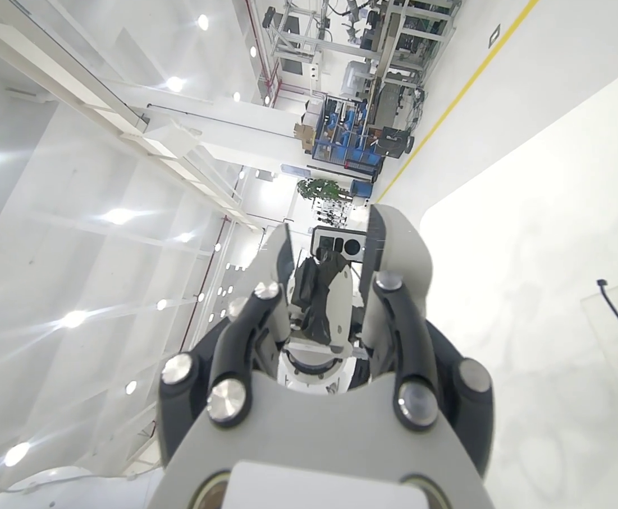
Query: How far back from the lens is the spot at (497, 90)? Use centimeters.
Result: 154.5 centimeters.
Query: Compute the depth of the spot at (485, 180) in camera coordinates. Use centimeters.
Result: 41.9 centimeters.
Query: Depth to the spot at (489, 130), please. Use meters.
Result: 1.553 meters.
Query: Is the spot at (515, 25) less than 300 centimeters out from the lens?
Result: Yes.
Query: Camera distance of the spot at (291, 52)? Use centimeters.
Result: 353.0 centimeters.
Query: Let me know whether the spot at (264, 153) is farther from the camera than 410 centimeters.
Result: Yes.
